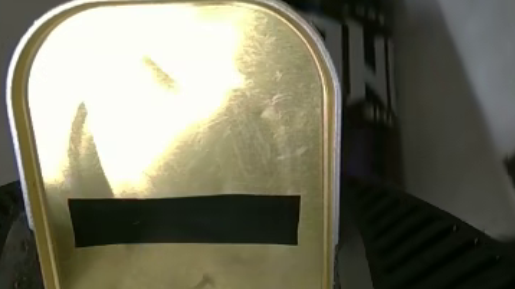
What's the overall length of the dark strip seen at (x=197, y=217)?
39 millimetres
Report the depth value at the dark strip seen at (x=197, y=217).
98 millimetres
